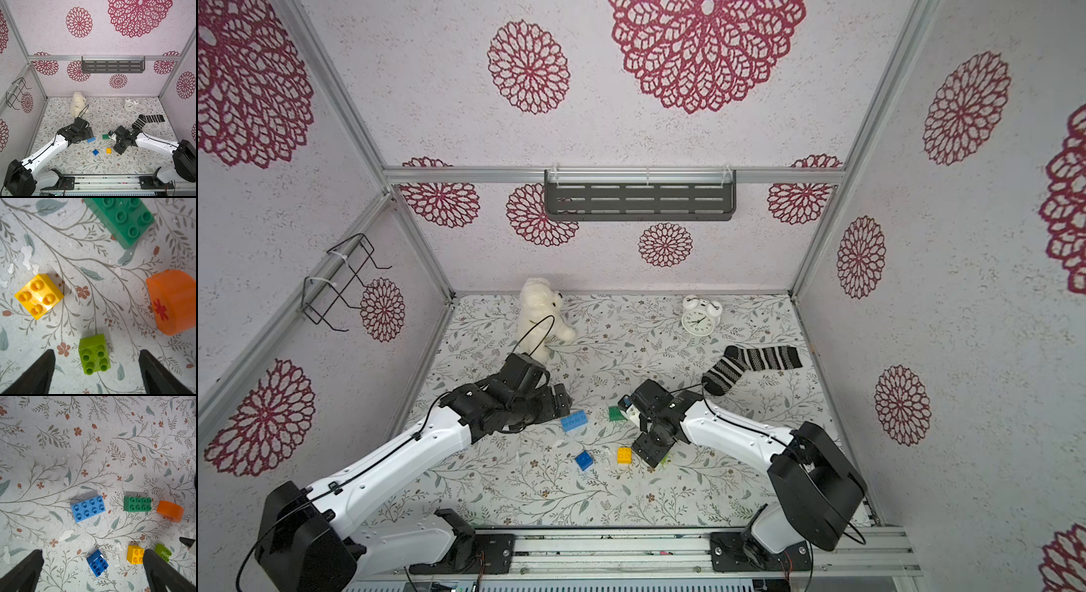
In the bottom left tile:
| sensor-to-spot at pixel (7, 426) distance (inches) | 7.1 |
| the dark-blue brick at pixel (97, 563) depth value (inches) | 8.8 |
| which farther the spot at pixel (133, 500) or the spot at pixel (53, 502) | spot at pixel (133, 500) |
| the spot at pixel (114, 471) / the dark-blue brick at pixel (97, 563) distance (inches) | 7.3 |
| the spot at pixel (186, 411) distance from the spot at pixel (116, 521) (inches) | 14.9 |
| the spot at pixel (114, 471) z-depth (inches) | 9.9 |
